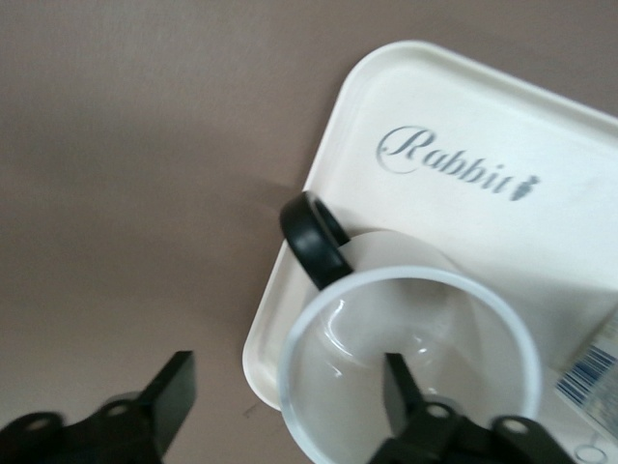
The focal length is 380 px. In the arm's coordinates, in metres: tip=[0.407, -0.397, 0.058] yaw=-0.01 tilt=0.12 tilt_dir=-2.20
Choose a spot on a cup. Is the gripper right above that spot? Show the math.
Cup: pixel (387, 295)
Where the gripper would land: (288, 377)
Gap right in the picture ≈ 0.050 m
Gap up in the picture ≈ 0.016 m
Picture right, in the arm's axes = (cos(yaw), sin(yaw)) = (cos(-0.01), sin(-0.01)) = (1.000, -0.010)
Picture up, in the arm's axes = (-sin(yaw), cos(yaw)) = (0.010, 1.000)
Move = gap right · picture right + gap up · picture up = 0.050 · (1.000, -0.010) + 0.016 · (0.010, 1.000) = (0.050, 0.015) m
Goal = tip + move = (0.407, -0.397) + (0.050, 0.015) = (0.457, -0.382) m
Distance to move = √(0.050² + 0.015²) = 0.052 m
Lined up (within 0.02 m)? 0.052 ≥ 0.02, so no
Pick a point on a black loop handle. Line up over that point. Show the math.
Black loop handle: pixel (314, 234)
Where the gripper would land: (288, 377)
Gap right in the picture ≈ 0.012 m
Gap up in the picture ≈ 0.065 m
Picture right, in the arm's axes = (cos(yaw), sin(yaw)) = (cos(-0.01), sin(-0.01)) = (1.000, -0.010)
Picture up, in the arm's axes = (-sin(yaw), cos(yaw)) = (0.010, 1.000)
Move = gap right · picture right + gap up · picture up = 0.012 · (1.000, -0.010) + 0.065 · (0.010, 1.000) = (0.013, 0.065) m
Goal = tip + move = (0.407, -0.397) + (0.013, 0.065) = (0.420, -0.332) m
Distance to move = √(0.013² + 0.065²) = 0.066 m
Lined up already (within 0.02 m)? 0.066 ≥ 0.02, so no
